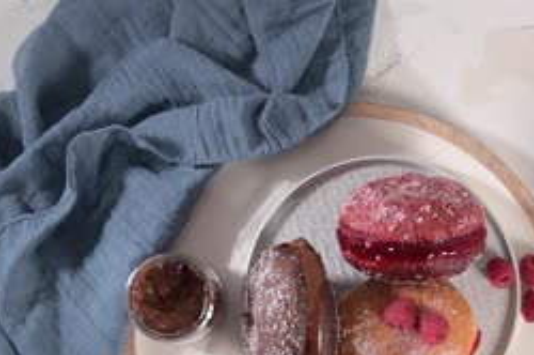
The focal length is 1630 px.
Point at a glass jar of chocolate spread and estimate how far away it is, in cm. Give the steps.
Pixel: (174, 298)
Opposite edges: (129, 287), (221, 309)
Span in the image = √((221 − 129)² + (309 − 287)²) = 95 px
Actual span ≈ 6.0 cm
Distance from the camera = focal length × actual span / span in the image = 1630 × 6.0 / 95 = 102.9 cm
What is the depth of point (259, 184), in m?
1.058
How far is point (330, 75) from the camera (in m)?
1.044
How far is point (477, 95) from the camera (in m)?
1.071
